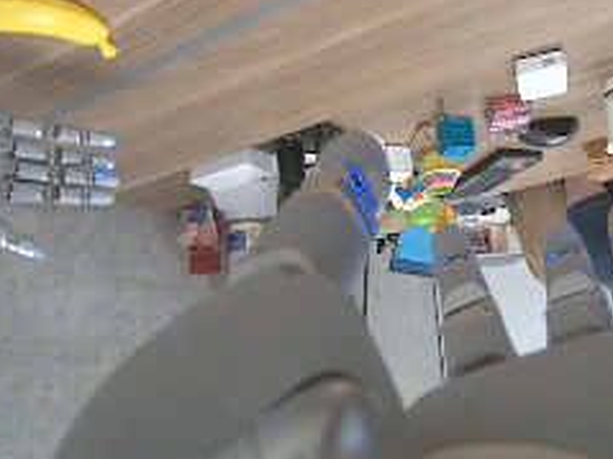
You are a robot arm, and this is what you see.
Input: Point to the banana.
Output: (x=14, y=14)
